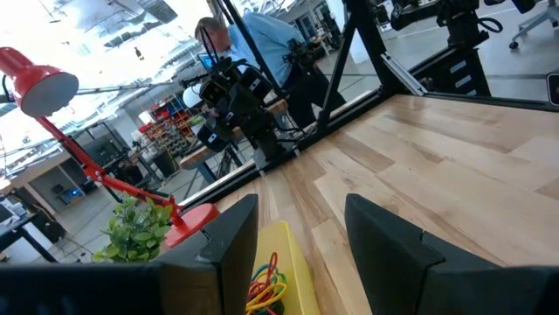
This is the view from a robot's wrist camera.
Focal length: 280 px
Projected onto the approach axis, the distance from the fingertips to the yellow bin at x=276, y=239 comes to 21.9 cm.
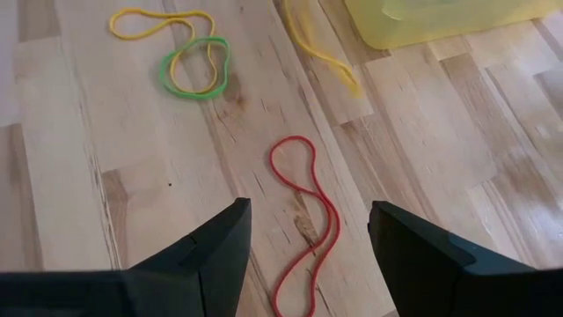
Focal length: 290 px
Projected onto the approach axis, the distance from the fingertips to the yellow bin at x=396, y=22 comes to 15.2 cm.
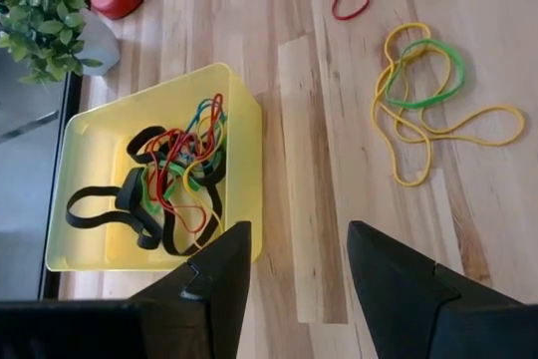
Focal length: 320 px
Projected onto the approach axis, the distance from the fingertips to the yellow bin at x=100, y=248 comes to 25.5 cm.
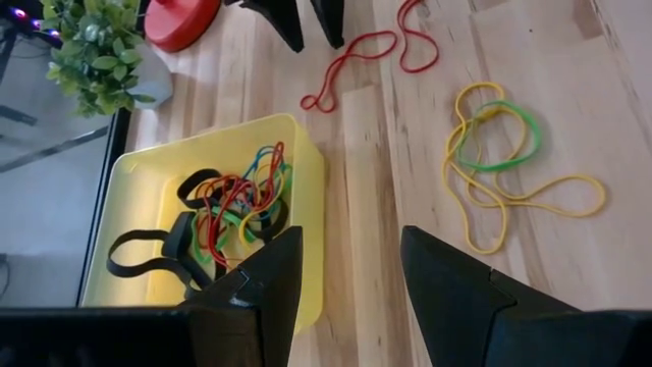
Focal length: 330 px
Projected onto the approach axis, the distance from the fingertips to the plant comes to 30.8 cm.
